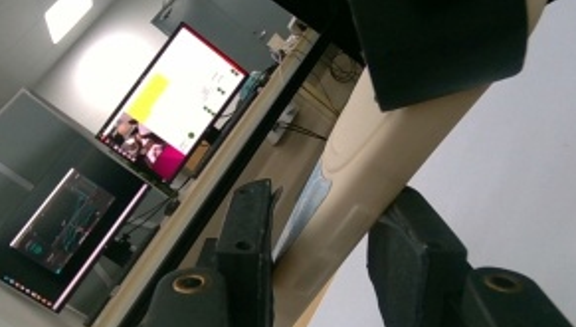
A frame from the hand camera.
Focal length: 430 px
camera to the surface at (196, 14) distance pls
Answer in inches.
189.2 inches

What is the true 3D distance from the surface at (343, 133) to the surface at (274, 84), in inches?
59.3 inches

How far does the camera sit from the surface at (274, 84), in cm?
158.2 centimetres

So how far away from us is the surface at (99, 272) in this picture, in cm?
194.1 centimetres

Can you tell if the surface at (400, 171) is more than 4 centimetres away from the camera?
yes

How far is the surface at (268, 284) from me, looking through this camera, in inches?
3.1 inches

